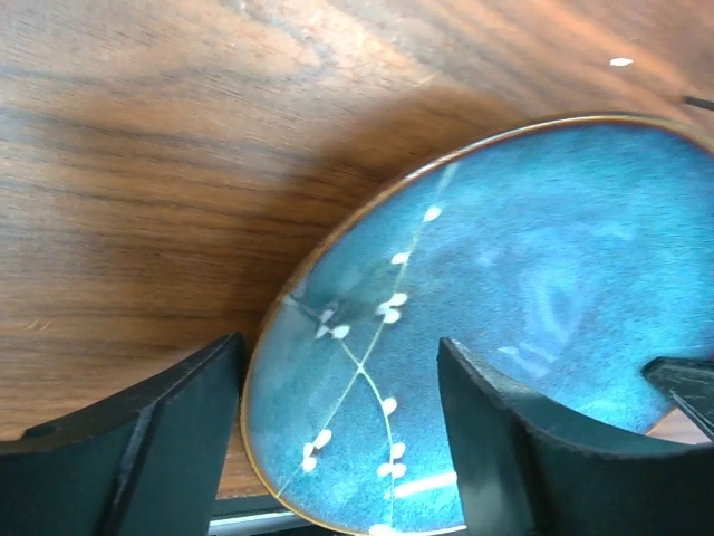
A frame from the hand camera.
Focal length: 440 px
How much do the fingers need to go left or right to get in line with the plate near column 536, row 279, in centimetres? right: 8.1 centimetres
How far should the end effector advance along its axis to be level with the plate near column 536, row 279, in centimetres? 3.8 centimetres
